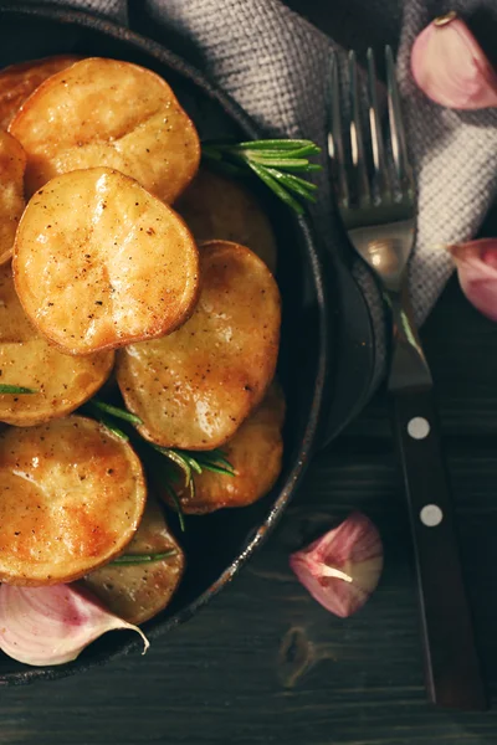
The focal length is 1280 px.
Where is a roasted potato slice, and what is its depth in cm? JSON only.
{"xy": [208, 355], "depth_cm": 34.8}
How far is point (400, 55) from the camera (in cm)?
39.3
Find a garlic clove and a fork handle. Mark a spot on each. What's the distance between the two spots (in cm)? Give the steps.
Garlic clove: at (342, 565), depth ≈ 39.3 cm
Fork handle: at (437, 558), depth ≈ 39.5 cm
Gap in the image plane ≈ 3.0 cm
Depth gap = 39.5 − 39.3 = 0.2 cm
Total distance = √(gap in the image plane² + depth gap²) = √(3.0² + 0.2²) = 3.0 cm
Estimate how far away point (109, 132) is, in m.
0.342
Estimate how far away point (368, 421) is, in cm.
41.1
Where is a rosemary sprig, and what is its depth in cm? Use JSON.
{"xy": [170, 453], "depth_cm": 35.4}
